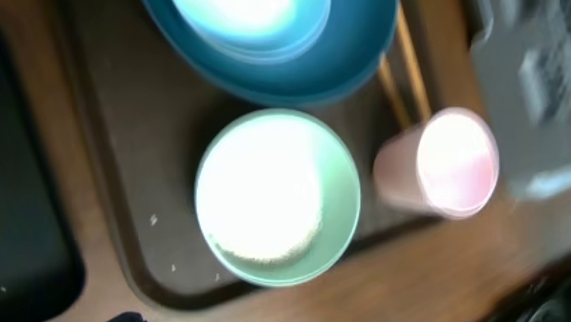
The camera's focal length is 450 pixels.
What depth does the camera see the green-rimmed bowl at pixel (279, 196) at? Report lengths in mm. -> 348
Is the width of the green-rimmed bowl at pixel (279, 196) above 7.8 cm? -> yes
